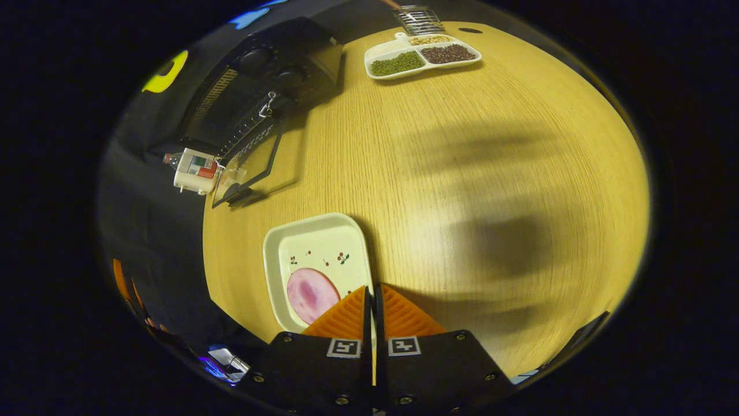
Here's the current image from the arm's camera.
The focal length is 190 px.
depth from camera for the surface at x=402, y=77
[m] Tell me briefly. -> From where the picture was taken, the surface at x=402, y=77 is about 0.158 meters away.
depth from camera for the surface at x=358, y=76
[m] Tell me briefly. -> From where the picture was taken, the surface at x=358, y=76 is about 0.204 meters away.
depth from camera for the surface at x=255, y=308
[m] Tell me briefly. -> From where the picture was taken, the surface at x=255, y=308 is about 0.233 meters away.
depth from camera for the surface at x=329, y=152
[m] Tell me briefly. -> From where the picture was taken, the surface at x=329, y=152 is about 0.198 meters away.
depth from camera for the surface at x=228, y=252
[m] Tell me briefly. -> From where the picture was taken, the surface at x=228, y=252 is about 0.300 meters away.
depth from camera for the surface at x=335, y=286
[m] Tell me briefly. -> From where the picture was taken, the surface at x=335, y=286 is about 0.163 meters away.
